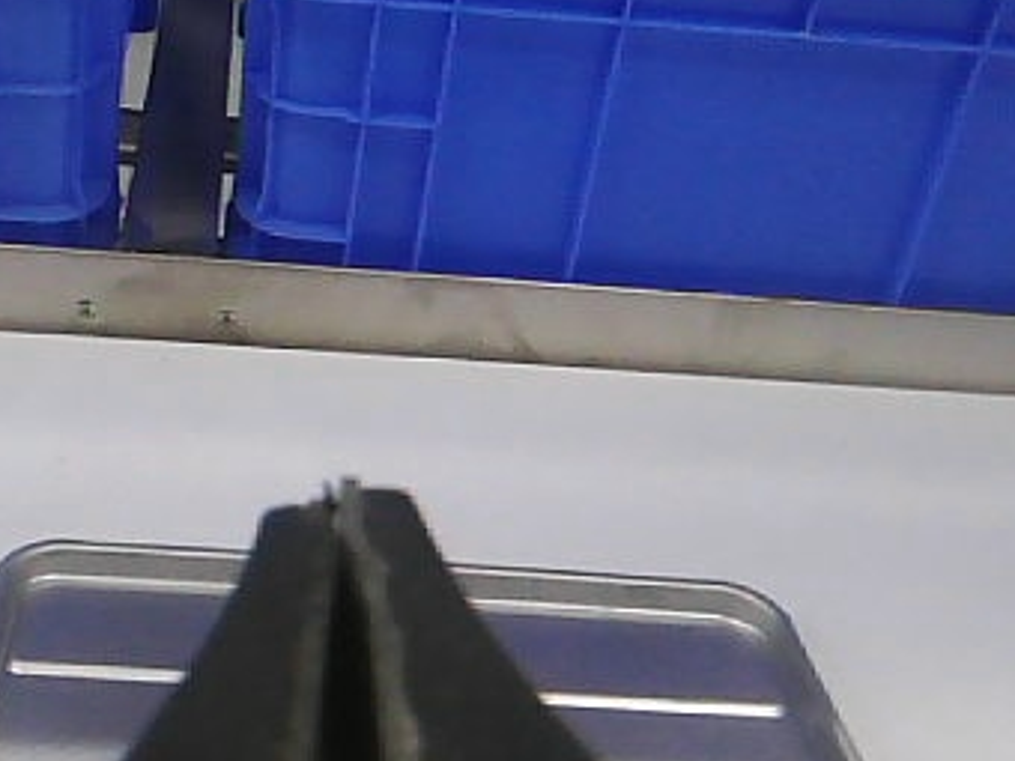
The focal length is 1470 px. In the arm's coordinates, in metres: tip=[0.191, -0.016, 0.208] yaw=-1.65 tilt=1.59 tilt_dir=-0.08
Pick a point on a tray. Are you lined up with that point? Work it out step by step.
Tray: pixel (685, 681)
Going straight down, the gripper lands: below the image
Gap right in the image ≈ 0.115 m
Gap up in the image ≈ 0.261 m
Image right, in the arm's axes = (cos(yaw), sin(yaw)) = (cos(-1.65), sin(-1.65)) = (-0.079, -0.997)
Image up, in the arm's axes = (-sin(yaw), cos(yaw)) = (0.997, -0.079)
Move = gap right × image right + gap up × image up = 0.115 × (-0.079, -0.997) + 0.261 × (0.997, -0.079) = (0.251, -0.135) m
New position = tip + move = (0.191, -0.016) + (0.251, -0.135) = (0.442, -0.151) m
Length of the move = √(0.251² + (-0.135)²) = 0.285 m
Lined up (within 0.02 m)? 0.285 ≥ 0.02, so no
